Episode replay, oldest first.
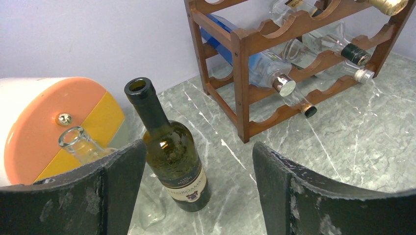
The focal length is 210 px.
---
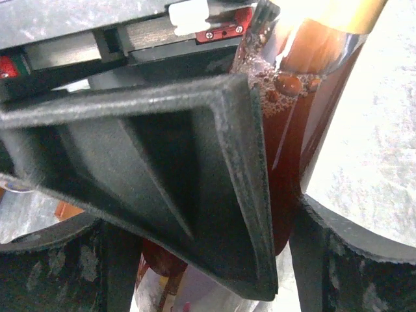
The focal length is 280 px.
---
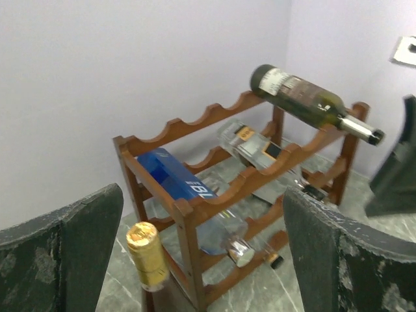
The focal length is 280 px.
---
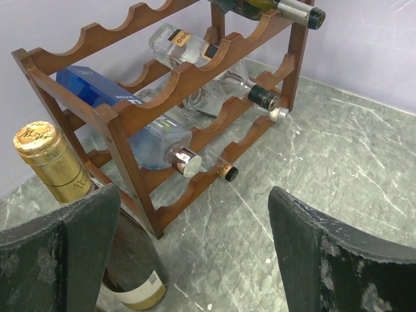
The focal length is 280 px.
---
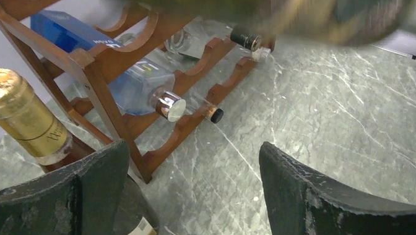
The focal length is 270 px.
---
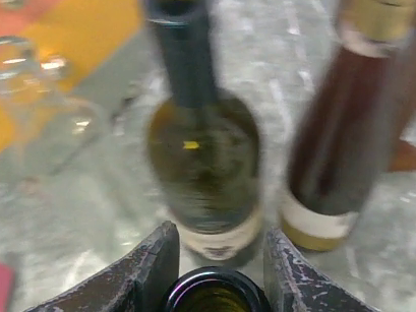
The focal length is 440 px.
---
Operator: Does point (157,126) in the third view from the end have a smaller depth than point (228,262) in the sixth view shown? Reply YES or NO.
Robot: NO.
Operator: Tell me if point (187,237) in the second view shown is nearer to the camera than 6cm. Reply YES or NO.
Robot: NO.
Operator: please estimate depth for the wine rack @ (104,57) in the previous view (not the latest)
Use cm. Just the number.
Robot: 26
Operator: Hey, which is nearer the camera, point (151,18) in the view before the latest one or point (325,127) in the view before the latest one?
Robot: point (151,18) in the view before the latest one
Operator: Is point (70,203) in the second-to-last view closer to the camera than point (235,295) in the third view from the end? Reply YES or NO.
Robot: YES.
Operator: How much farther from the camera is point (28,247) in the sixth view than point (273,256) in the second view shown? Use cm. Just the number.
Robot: 36
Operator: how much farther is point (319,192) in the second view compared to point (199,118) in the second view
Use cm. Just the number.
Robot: 18
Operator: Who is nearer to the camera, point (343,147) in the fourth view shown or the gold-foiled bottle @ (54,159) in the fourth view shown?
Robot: gold-foiled bottle @ (54,159) in the fourth view shown
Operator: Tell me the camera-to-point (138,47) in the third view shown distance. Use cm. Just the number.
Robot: 56
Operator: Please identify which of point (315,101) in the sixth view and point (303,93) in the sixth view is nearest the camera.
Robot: point (315,101) in the sixth view
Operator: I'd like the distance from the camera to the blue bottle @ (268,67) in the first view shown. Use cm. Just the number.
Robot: 37
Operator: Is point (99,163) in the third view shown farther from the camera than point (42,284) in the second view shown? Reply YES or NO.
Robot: YES.
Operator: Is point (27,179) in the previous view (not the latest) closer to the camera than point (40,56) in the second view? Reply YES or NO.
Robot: NO.
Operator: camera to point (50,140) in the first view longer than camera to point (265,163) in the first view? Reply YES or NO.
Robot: YES.
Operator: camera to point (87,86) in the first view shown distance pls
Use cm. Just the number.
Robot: 38
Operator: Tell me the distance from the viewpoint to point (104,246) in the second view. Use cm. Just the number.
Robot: 9
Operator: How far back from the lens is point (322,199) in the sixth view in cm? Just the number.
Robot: 31
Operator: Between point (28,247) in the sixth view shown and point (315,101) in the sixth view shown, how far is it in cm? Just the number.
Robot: 33
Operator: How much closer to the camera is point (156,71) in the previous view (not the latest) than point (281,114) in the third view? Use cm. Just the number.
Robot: 38
